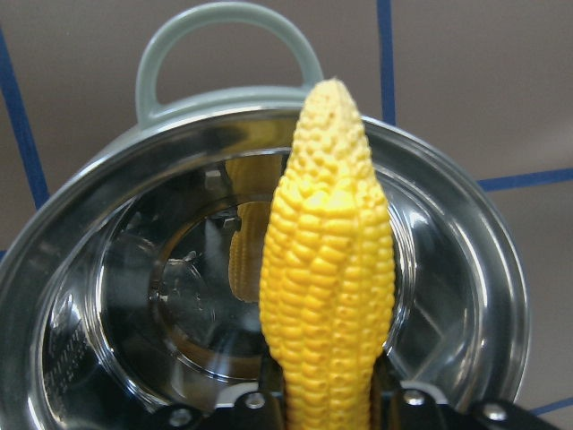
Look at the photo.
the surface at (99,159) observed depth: 141 millimeters
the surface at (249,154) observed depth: 160 millimeters
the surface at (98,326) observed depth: 239 millimeters
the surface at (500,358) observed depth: 205 millimeters
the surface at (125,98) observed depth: 259 millimeters
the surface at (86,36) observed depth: 245 millimeters
